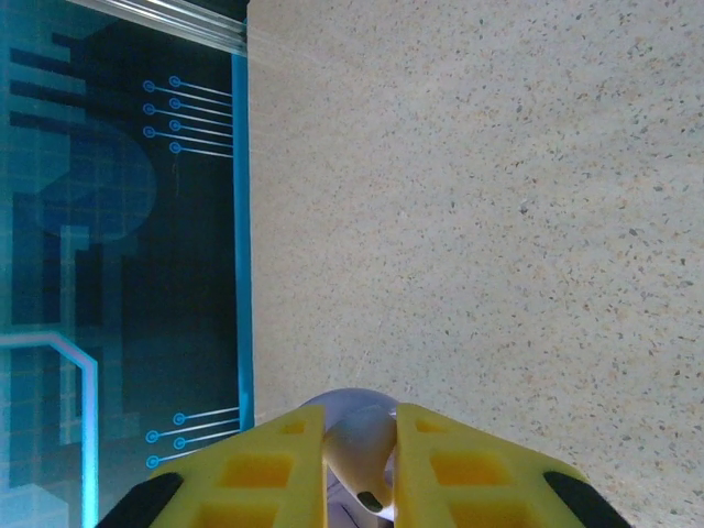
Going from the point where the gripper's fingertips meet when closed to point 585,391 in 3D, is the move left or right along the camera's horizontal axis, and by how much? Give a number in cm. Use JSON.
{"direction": "right", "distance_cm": 14.3}

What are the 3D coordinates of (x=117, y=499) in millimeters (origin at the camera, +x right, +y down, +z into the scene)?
(-336, 329, 604)

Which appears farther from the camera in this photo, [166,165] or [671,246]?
[166,165]

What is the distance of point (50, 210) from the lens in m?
0.58

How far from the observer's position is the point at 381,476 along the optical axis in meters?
0.09

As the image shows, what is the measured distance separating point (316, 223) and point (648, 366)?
365mm

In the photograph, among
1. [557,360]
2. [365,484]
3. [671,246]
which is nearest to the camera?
[365,484]

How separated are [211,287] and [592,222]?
0.59 metres

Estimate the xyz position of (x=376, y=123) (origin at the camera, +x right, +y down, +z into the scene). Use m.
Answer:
(0.023, -0.145, 0.430)

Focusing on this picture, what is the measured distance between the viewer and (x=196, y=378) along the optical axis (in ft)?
2.25

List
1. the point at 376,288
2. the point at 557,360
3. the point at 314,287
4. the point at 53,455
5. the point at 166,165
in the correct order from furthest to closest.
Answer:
1. the point at 166,165
2. the point at 53,455
3. the point at 314,287
4. the point at 376,288
5. the point at 557,360

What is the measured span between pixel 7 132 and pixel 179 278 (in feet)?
0.96

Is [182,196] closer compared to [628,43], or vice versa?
[628,43]

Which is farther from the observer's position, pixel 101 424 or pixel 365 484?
pixel 101 424

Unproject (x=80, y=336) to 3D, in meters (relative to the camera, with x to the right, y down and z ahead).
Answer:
(-0.381, 0.094, 0.596)

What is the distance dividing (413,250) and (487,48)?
171mm

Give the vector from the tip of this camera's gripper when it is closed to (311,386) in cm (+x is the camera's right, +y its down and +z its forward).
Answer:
(-5.2, 10.8, 42.6)

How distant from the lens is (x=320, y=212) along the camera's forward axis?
50.9 centimetres

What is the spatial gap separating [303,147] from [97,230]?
0.33 m

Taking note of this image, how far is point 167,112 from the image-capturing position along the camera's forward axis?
691 mm

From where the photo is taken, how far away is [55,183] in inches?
23.25

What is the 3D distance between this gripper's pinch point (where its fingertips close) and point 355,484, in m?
0.01

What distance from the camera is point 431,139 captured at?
14.63 inches

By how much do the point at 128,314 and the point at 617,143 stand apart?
637mm

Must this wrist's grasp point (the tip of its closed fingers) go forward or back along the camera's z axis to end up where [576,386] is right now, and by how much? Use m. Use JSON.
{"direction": "forward", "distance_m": 0.178}

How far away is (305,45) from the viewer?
54.5cm

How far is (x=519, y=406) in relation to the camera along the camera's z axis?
302 mm
